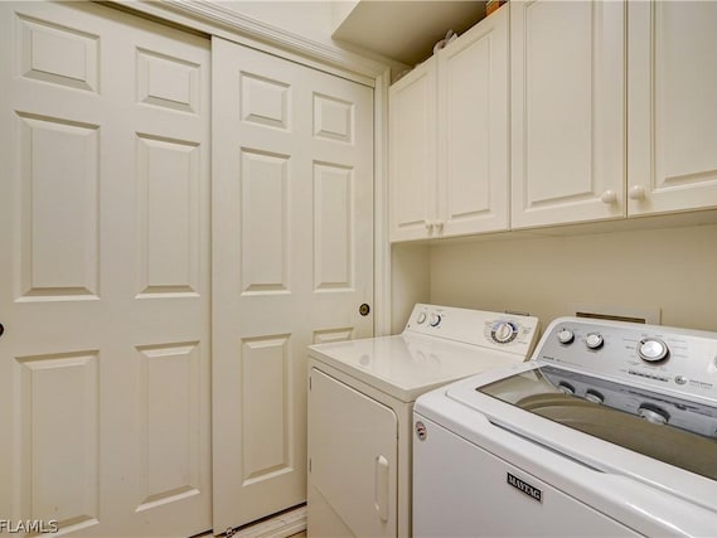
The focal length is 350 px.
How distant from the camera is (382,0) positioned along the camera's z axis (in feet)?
4.68

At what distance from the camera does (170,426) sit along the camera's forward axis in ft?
4.73

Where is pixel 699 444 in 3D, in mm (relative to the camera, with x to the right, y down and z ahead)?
(641, 328, 638)

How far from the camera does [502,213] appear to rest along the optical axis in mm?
1244

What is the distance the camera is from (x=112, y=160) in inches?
52.4

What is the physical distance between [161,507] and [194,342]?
2.13 feet

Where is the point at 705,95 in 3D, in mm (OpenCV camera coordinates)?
(806, -404, 791)

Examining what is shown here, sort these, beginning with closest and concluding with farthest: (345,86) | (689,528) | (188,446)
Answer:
(689,528), (188,446), (345,86)

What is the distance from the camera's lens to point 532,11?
1138 millimetres

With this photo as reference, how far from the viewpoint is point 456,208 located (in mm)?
1409

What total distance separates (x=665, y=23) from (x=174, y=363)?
1893 millimetres

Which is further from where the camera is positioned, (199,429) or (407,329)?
(407,329)

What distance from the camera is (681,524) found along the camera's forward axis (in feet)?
1.51

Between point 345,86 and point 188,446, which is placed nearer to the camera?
point 188,446

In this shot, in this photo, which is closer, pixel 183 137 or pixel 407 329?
pixel 183 137

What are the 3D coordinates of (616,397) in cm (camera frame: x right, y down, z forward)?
(64, 32, 86)

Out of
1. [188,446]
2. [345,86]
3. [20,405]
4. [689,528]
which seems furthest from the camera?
[345,86]

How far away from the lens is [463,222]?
1395mm

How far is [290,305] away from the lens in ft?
5.37

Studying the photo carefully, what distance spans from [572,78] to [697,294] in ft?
2.52

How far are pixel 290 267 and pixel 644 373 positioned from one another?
1.32 m

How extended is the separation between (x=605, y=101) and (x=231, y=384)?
1651 mm

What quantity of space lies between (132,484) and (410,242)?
4.99 feet
